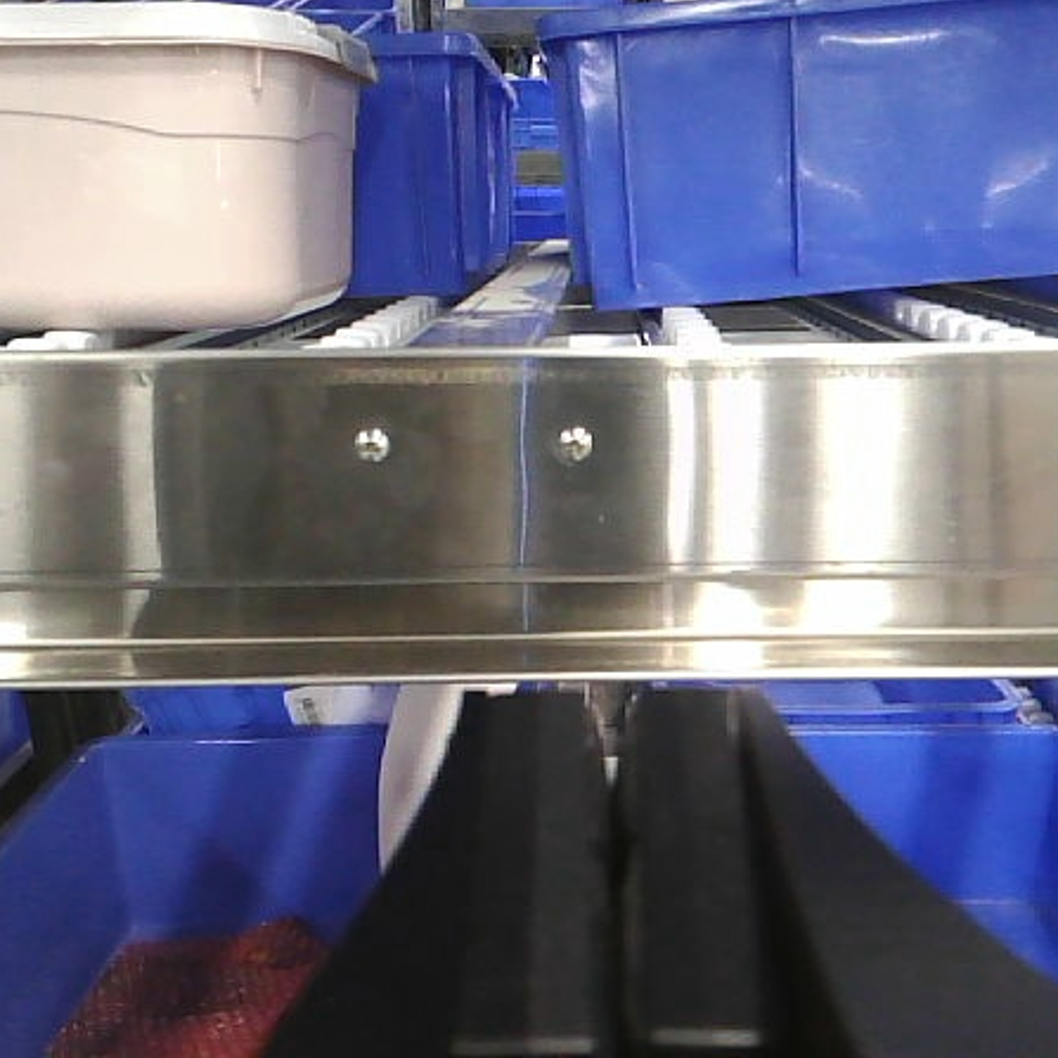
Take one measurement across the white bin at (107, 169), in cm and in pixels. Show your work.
Actual span: about 15.6 cm
Edge pixels: (107, 5), (107, 330)
Span in the image = 330 - 5 = 325 px
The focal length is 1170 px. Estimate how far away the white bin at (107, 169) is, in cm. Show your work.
Depth = focal length * actual span / span in the image = 1170 * 15.6 / 325 = 56.2 cm
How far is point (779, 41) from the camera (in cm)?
66.2
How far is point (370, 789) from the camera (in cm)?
87.8
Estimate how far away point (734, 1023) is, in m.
0.072
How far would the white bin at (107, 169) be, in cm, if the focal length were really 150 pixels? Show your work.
Depth = focal length * actual span / span in the image = 150 * 15.6 / 325 = 7.2 cm
